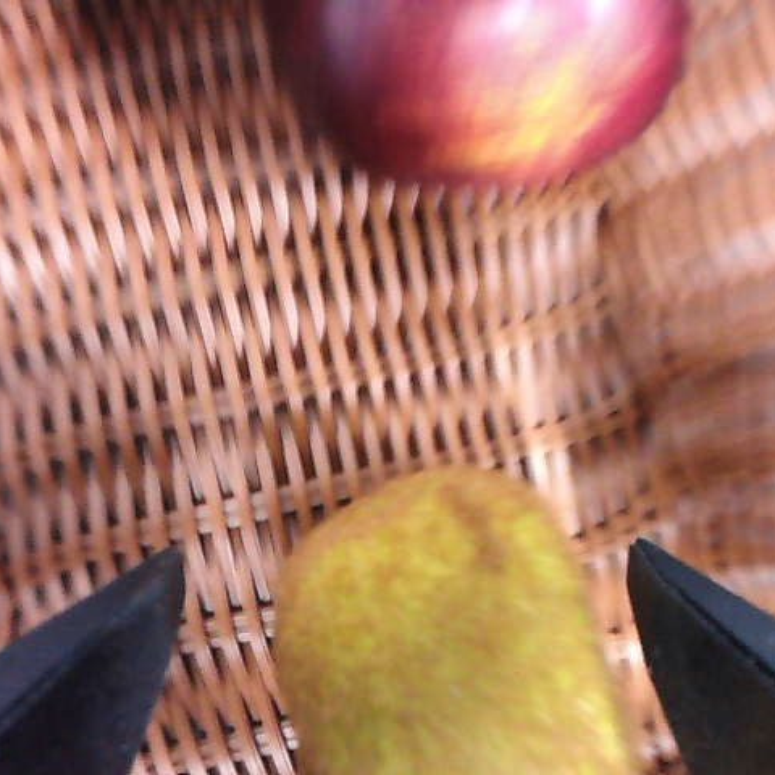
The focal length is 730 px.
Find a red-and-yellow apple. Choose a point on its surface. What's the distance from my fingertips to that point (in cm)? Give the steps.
Where the fingertips would meet: at (415, 564), depth ≈ 12.3 cm
Red-and-yellow apple: at (478, 73), depth ≈ 10.2 cm
Ahead = object depth − fingertip depth = 10.2 − 12.3 = -2.1 cm
Right of the fingertips ≈ 0.9 cm
Down from the fingertips ≈ -7.3 cm
Straight-line distance = √(ahead² + right² + down²) = √((-2.1)² + 0.9² + (-7.3)²) = 7.6 cm
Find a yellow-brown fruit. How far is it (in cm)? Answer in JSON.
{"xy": [446, 630], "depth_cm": 9.9}
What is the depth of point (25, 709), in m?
0.08
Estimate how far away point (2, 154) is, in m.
0.14
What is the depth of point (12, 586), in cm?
13.9
